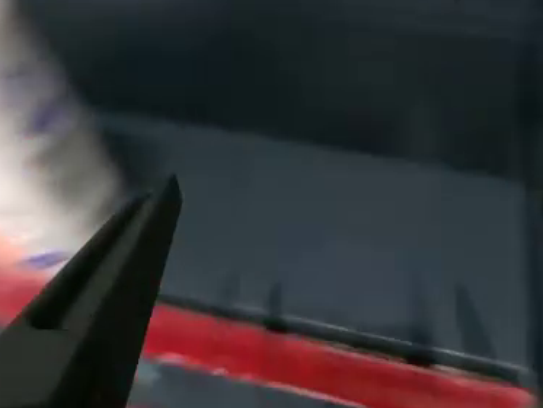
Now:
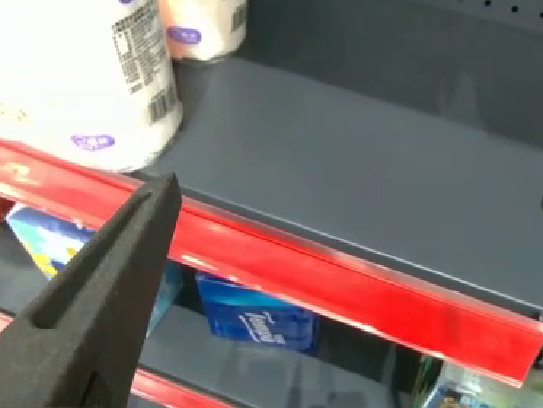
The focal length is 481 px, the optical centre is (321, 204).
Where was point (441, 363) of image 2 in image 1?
hidden
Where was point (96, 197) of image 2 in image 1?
hidden
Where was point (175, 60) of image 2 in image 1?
[119, 135]
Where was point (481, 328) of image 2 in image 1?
[461, 396]
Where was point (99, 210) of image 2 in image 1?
hidden
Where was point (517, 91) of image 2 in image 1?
[476, 112]
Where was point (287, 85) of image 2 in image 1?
[238, 146]
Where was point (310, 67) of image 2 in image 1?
[260, 121]
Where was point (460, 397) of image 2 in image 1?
out of view
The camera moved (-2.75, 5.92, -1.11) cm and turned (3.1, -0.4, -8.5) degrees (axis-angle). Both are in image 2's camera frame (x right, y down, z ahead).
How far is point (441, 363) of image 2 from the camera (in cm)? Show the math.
Same point in image 1: hidden, so can't triangulate
Estimated depth ≈ 47.6 cm
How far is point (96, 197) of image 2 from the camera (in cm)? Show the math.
Same point in image 1: hidden, so can't triangulate
Estimated depth ≈ 29.6 cm
